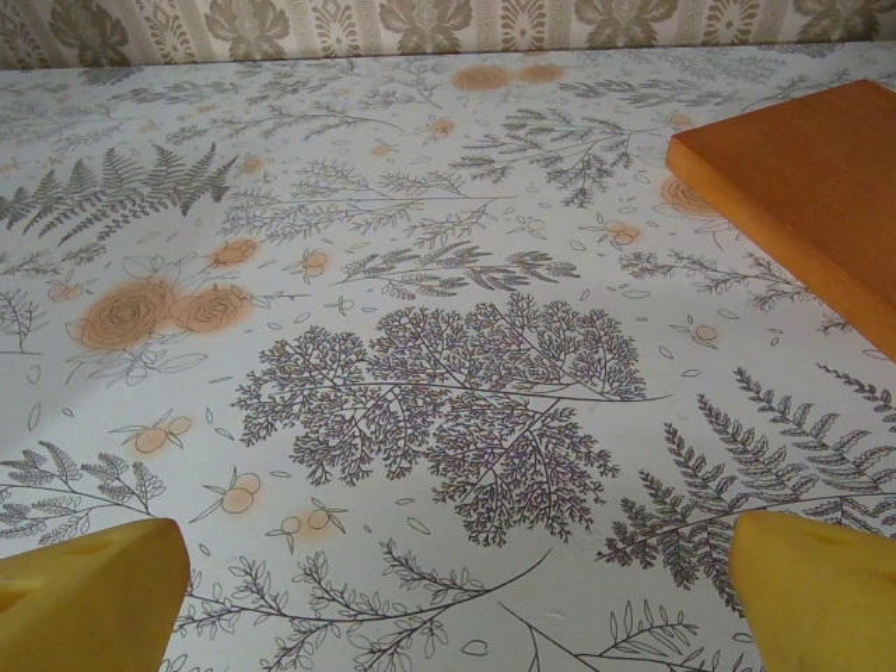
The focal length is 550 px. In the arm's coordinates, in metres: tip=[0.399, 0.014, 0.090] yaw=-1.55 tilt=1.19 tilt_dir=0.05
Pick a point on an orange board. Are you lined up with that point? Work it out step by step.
Orange board: pixel (812, 182)
Spot straight below the gripper: (483, 653)
Offset right in the image: about 0.157 m
Offset up in the image: about 0.174 m
Image right, in the arm's axes = (cos(yaw), sin(yaw)) = (cos(-1.55), sin(-1.55)) = (0.021, -1.000)
Image up, in the arm's axes = (-sin(yaw), cos(yaw)) = (1.000, 0.021)
Move = offset right * image right + offset up * image up = 0.157 * (0.021, -1.000) + 0.174 * (1.000, 0.021) = (0.177, -0.153) m
New position = tip + move = (0.399, 0.014) + (0.177, -0.153) = (0.576, -0.139) m
Distance to move = sqrt(0.177^2 + (-0.153)^2) = 0.234 m
Lined up (within 0.02 m)? 0.234 >= 0.02, so no
